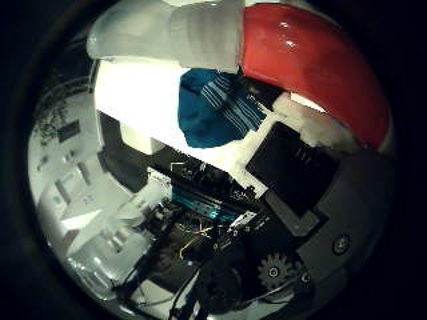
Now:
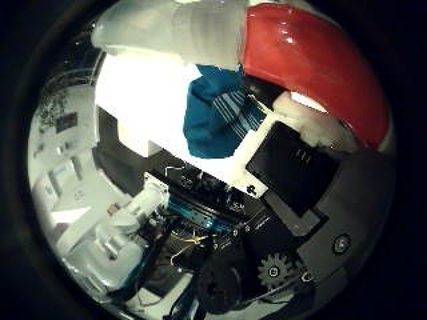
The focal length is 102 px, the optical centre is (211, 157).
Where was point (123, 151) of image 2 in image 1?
[128, 151]
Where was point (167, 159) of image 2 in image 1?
[171, 156]
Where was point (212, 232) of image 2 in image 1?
[217, 223]
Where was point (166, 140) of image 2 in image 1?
[163, 134]
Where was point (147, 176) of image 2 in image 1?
[150, 171]
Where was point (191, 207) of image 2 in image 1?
[194, 197]
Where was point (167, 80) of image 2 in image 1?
[159, 78]
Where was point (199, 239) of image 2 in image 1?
[205, 230]
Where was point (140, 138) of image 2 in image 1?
[143, 137]
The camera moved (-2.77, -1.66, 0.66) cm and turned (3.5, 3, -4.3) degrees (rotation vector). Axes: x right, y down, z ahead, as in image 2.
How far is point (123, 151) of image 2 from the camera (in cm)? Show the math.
Same point in image 1: (128, 151)
Lens distortion: too large to triangulate
Depth ≈ 163.8 cm
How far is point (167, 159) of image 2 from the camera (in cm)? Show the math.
Same point in image 1: (171, 156)
Lens distortion: small
With the camera's turn undone = (171, 156) rotated by (-3.5, -3, 4.3) degrees = (165, 159)
Parallax in x = 165 - 167 = -2 px, too small to triangulate
Depth ≈ 133.5 cm
